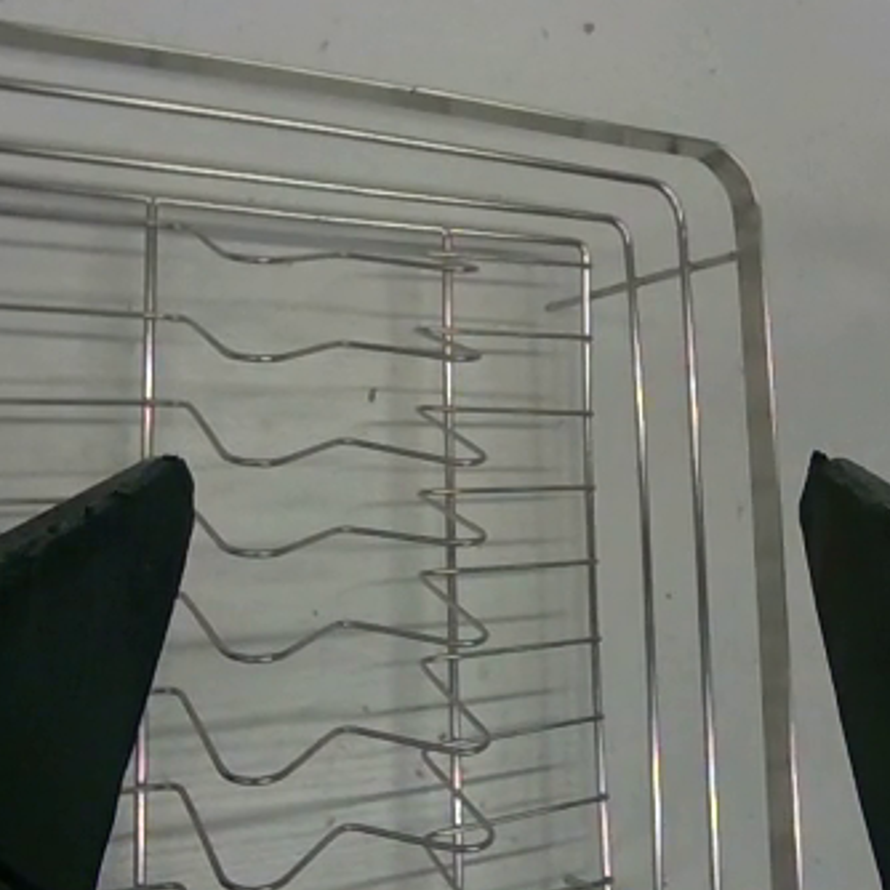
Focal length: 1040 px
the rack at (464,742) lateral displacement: left by 2.2cm
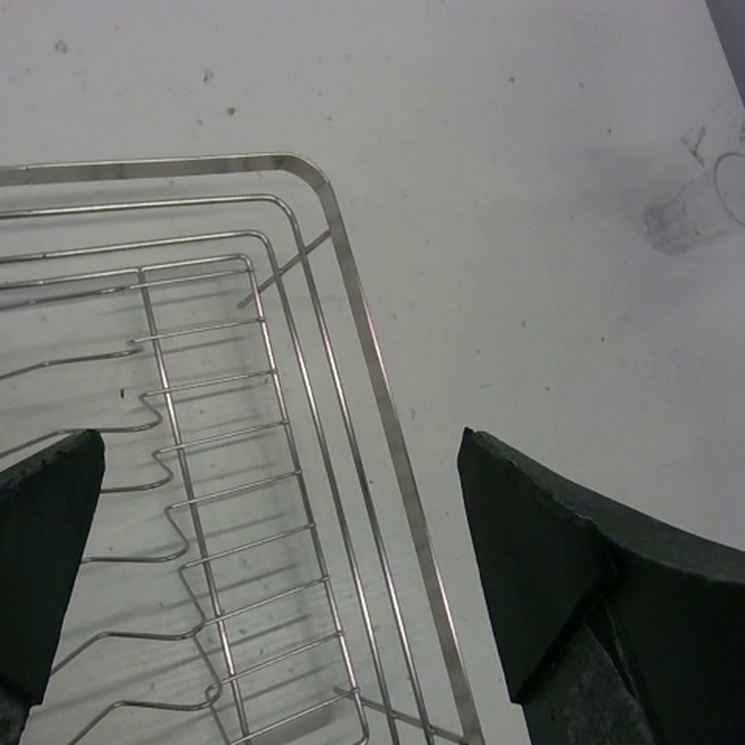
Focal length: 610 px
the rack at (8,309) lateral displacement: left by 15.5cm
